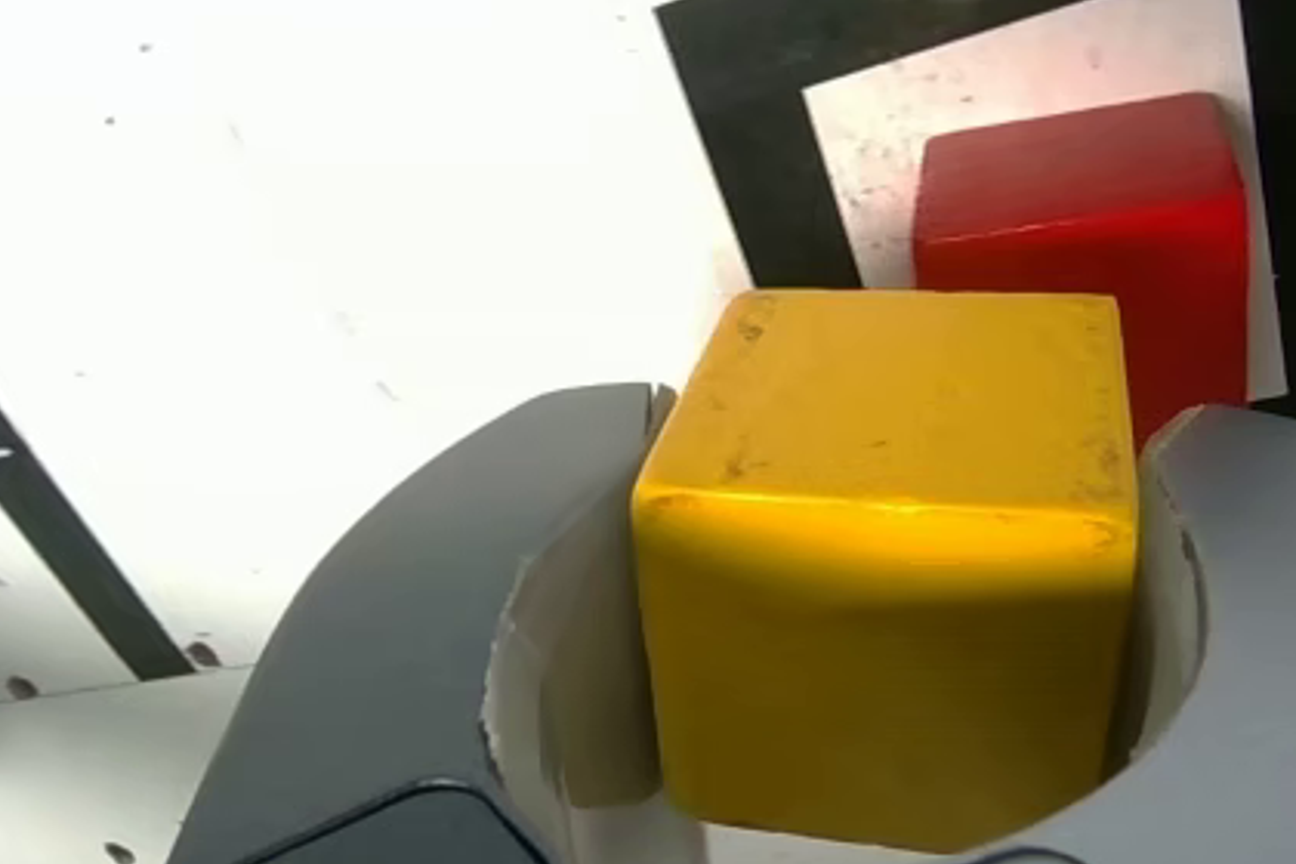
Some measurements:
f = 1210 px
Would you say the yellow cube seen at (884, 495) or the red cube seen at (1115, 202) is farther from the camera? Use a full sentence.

Of the yellow cube seen at (884, 495) and the red cube seen at (1115, 202), the one farther from the camera is the red cube.

